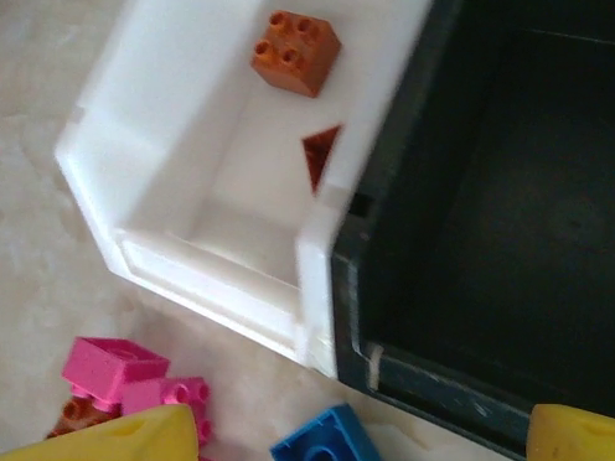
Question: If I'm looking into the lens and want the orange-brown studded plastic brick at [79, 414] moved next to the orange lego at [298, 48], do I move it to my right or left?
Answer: left

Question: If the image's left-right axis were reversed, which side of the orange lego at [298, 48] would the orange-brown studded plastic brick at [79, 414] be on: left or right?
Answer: right

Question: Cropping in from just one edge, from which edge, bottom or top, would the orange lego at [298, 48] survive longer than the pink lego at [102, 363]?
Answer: bottom

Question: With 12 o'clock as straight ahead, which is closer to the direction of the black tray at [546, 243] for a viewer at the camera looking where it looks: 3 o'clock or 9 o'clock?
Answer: 3 o'clock

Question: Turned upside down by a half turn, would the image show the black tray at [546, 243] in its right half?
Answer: no

